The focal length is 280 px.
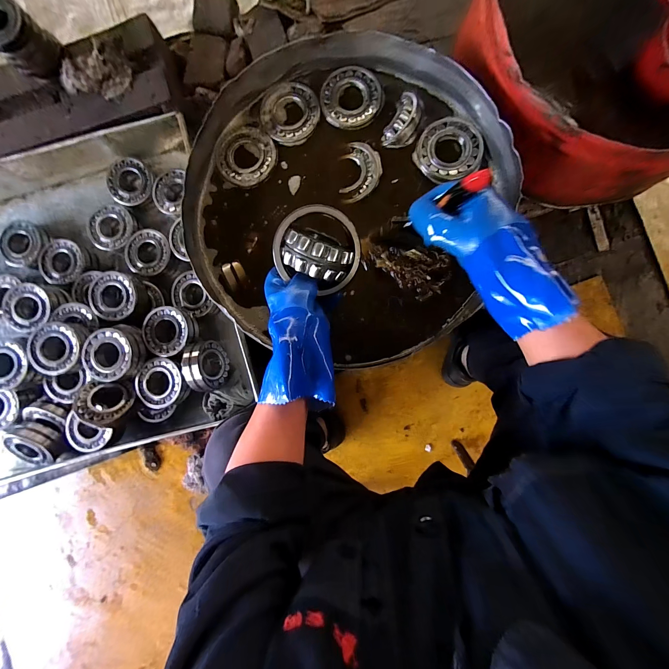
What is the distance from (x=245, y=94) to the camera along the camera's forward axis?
499mm

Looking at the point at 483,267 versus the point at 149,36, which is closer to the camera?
the point at 483,267

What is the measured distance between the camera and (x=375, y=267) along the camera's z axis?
1.714 ft

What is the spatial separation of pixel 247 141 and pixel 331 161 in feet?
0.509

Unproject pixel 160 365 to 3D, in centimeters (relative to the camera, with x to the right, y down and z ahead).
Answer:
(-37.0, 6.6, 60.2)

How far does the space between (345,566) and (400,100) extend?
2.254 ft

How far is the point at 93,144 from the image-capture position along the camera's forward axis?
60.5 centimetres

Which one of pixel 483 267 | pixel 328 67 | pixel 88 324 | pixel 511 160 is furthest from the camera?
pixel 88 324

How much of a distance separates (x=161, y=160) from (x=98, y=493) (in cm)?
88.6

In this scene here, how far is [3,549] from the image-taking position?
800mm

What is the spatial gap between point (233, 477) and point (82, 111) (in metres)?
0.929

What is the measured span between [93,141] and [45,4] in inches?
22.99

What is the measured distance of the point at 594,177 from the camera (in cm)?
50.1

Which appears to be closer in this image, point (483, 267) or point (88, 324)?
point (483, 267)

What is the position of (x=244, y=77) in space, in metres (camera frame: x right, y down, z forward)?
(-0.153, -0.437, 0.482)

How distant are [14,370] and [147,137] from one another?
0.556m

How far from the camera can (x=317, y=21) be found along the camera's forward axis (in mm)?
758

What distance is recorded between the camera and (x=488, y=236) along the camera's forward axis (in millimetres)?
299

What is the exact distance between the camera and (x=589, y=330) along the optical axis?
290mm

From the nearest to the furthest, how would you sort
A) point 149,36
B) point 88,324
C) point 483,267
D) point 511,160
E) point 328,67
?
point 483,267
point 511,160
point 328,67
point 88,324
point 149,36

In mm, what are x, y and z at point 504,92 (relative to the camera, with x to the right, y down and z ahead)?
(284, -403, 473)

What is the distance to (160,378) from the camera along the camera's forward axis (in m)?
0.621

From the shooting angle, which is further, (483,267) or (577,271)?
(577,271)
